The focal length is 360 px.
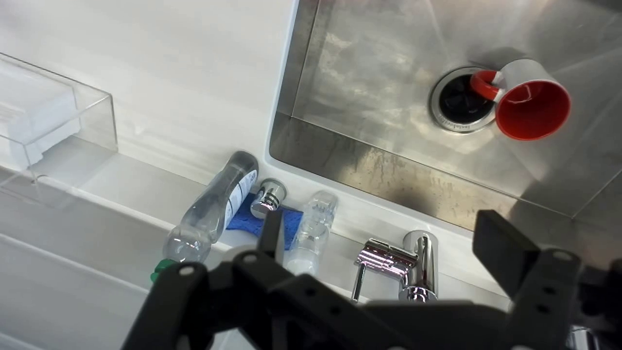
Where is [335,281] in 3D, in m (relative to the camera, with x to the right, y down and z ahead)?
(0.032, 0.156, 0.534)

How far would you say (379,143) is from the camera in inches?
26.97

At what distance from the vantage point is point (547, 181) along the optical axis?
65.4cm

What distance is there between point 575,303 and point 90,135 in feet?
2.247

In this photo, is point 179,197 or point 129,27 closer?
point 129,27

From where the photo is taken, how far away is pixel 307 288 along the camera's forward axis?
9.3cm

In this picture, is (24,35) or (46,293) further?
(24,35)

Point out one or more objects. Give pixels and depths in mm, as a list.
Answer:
- tap [422, 257]: 515 mm
- sink [365, 73]: 612 mm
- drain [462, 105]: 609 mm
- worktop [194, 73]: 497 mm

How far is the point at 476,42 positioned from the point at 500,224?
1.617ft

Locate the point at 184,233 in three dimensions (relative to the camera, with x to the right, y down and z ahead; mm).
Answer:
(-152, 66, 421)

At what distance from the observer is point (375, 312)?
9.4 centimetres

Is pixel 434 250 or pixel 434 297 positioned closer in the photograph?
pixel 434 297

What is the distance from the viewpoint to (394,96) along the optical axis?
62.5 centimetres

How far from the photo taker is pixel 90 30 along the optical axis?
501mm

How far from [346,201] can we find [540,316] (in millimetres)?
478

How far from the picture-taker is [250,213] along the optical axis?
21.52 inches

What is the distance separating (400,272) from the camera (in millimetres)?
499

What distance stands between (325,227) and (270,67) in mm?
239
